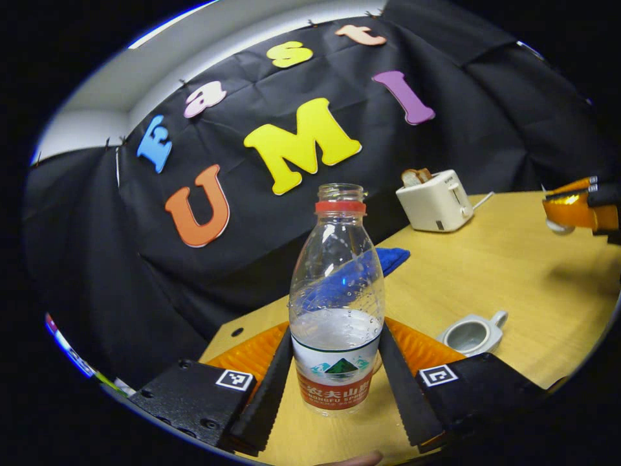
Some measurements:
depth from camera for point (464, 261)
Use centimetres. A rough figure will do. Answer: The depth is 30 centimetres.
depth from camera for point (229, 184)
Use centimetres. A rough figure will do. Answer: The depth is 65 centimetres.
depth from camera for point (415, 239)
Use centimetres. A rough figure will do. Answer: The depth is 53 centimetres.
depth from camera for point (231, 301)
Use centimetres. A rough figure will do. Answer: The depth is 69 centimetres.
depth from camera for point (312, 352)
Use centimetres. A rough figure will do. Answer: The depth is 10 centimetres.
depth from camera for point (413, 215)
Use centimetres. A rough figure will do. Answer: The depth is 56 centimetres.
